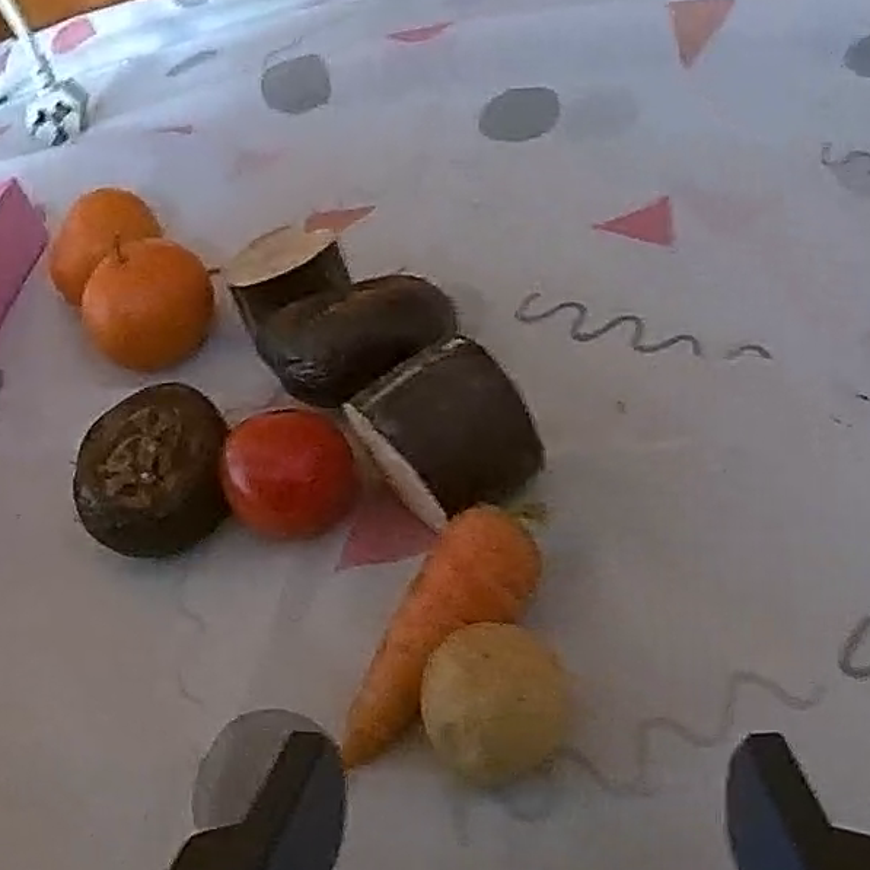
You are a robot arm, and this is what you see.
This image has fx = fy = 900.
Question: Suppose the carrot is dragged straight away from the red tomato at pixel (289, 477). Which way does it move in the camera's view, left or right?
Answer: right

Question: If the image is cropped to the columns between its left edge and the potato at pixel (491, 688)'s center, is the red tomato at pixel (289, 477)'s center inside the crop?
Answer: yes

